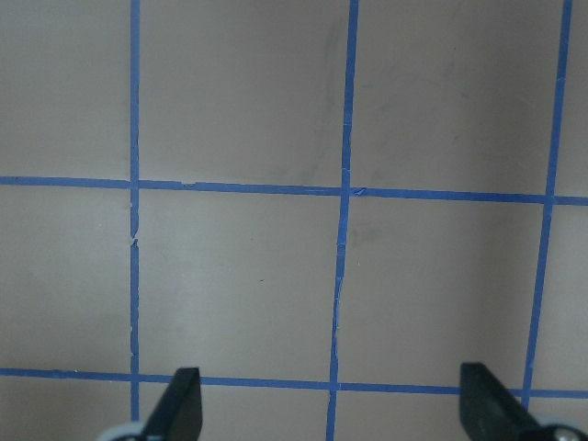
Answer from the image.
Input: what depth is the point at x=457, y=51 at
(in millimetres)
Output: Its depth is about 476 mm.
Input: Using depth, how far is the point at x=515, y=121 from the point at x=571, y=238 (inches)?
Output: Roughly 6.1 in in a straight line.
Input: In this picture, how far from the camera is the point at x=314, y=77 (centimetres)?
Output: Somewhere near 48.0 cm.
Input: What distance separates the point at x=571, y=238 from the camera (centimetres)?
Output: Maybe 50.1 cm.
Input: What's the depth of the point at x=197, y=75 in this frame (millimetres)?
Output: 480 mm, roughly.
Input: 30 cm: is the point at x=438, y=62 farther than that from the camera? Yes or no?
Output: yes
